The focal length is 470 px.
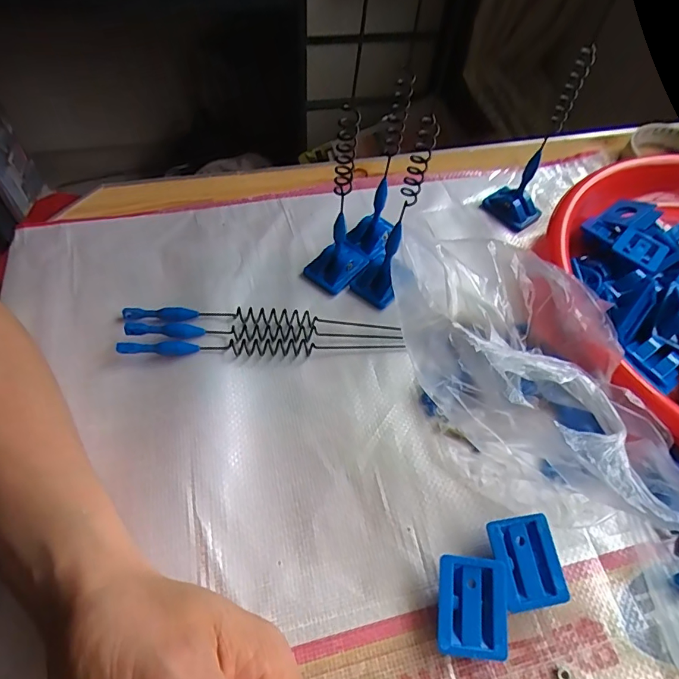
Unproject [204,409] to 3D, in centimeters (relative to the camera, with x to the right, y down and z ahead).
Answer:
(-8.5, 4.4, 29.6)

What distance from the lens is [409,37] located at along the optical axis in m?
1.00

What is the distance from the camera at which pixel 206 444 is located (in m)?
0.28

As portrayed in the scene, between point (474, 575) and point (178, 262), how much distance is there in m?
0.30

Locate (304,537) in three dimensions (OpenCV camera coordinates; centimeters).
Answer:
(-2.0, 11.2, 26.3)

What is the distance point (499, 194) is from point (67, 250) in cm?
37.6

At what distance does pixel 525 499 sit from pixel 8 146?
5.340 feet

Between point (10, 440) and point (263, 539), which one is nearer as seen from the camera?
point (10, 440)

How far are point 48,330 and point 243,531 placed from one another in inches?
8.04

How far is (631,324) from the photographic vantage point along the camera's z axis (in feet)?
1.06

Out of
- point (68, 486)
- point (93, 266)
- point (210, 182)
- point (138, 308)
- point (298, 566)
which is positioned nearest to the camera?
point (68, 486)

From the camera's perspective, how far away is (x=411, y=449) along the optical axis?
0.30 m

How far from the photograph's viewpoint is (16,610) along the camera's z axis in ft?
0.76

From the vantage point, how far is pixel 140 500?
26.6cm

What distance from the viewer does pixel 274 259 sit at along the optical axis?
375 mm

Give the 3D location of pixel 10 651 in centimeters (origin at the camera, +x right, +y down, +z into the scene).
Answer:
(-15.6, 14.9, 22.2)

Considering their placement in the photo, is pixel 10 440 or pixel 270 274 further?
pixel 270 274

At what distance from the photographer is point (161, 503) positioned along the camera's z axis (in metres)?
0.26

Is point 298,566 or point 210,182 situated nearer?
point 298,566

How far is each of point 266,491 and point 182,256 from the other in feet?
0.67

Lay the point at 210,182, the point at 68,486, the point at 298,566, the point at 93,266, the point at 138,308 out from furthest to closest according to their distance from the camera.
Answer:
1. the point at 210,182
2. the point at 93,266
3. the point at 138,308
4. the point at 298,566
5. the point at 68,486

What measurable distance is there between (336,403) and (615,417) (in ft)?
0.53

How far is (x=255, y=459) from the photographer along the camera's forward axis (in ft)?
0.93
